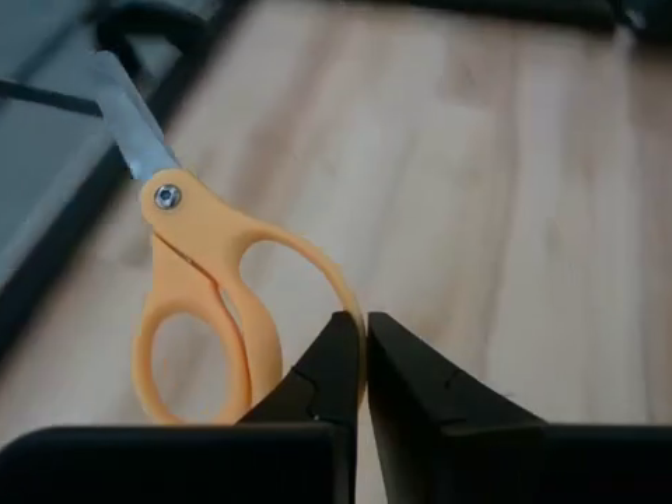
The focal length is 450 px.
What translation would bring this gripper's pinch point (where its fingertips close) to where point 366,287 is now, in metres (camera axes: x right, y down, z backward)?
(0.010, 0.000, -0.150)

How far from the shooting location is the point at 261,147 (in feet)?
1.047

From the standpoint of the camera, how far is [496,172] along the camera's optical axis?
30.0 centimetres

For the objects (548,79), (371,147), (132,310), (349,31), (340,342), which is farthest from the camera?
(349,31)

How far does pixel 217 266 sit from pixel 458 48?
13.04 inches

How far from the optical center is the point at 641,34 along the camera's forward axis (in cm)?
35.1

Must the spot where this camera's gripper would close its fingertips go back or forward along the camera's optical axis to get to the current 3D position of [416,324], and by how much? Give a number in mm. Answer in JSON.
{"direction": "forward", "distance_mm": 138}

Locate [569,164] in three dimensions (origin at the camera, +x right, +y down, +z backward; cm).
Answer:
(15.3, -5.7, -30.1)

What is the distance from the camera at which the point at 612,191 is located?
289mm

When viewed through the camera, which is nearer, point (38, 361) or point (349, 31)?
point (38, 361)

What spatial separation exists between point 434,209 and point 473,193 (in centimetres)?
2.8

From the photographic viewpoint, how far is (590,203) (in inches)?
11.19

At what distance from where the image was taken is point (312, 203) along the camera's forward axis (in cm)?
29.2

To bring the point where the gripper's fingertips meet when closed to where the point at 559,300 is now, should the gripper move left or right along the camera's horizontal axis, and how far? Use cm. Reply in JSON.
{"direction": "right", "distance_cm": 11.6}

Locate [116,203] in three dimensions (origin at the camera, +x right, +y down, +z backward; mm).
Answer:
(-146, -32, -297)

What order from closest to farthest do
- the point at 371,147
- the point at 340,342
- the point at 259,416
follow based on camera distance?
the point at 259,416 < the point at 340,342 < the point at 371,147

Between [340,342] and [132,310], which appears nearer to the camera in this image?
[340,342]

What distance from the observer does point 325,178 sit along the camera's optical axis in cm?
30.2

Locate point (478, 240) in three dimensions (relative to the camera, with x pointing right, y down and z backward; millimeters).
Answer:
(85, -7, -274)

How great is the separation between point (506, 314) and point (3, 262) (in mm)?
293

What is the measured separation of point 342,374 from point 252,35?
15.05 inches

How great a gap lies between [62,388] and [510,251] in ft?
0.856

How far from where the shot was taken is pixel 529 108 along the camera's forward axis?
12.95 inches

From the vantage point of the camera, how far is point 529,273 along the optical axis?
10.28 inches

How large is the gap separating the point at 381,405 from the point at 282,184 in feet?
0.764

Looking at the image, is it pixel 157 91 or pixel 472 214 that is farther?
pixel 157 91

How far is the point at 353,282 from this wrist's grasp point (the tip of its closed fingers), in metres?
0.153
